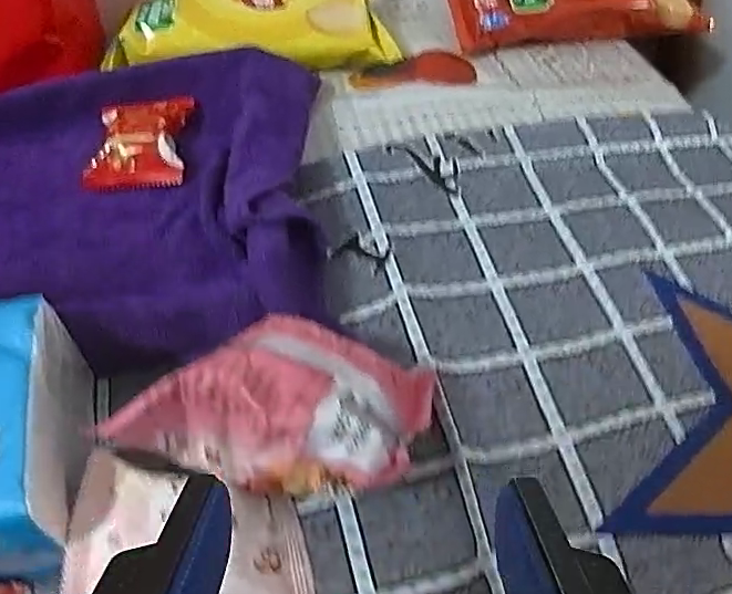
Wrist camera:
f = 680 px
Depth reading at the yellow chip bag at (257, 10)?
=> Roughly 41.2 cm.
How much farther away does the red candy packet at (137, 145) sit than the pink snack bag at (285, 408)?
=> Roughly 15.3 cm.
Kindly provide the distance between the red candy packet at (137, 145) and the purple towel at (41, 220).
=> Roughly 6.5 cm.
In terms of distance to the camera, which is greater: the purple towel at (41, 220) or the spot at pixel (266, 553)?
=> The purple towel at (41, 220).
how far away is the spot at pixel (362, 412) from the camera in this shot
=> Roughly 19.1 cm.
